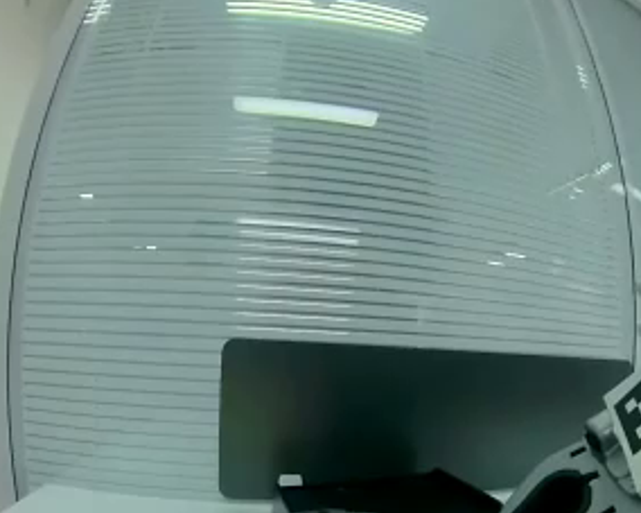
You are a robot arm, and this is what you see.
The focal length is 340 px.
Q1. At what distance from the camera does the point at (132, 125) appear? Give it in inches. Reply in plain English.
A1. From the lens, the point at (132, 125) is about 21.8in away.

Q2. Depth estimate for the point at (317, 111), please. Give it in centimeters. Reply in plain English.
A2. From the lens, the point at (317, 111) is about 60.9cm away.

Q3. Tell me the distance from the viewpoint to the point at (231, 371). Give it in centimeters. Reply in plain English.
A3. From where the picture was taken, the point at (231, 371) is about 43.9cm away.

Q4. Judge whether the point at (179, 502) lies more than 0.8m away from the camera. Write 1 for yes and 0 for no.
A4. 0

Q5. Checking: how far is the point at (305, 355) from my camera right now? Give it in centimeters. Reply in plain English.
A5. The distance from the camera to the point at (305, 355) is 45.7cm.

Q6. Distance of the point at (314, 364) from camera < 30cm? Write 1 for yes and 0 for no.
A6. 0

